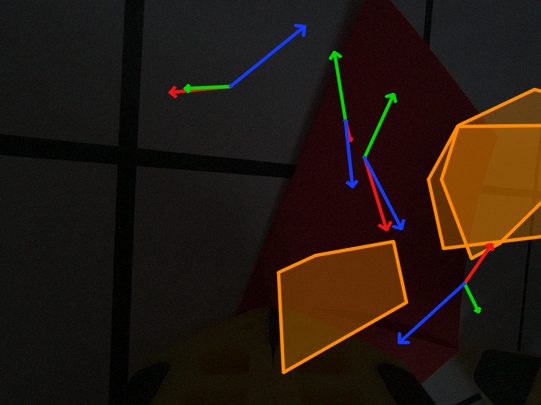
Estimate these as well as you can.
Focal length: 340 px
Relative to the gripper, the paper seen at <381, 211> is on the right.
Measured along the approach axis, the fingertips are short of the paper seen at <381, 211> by 0.034 meters.
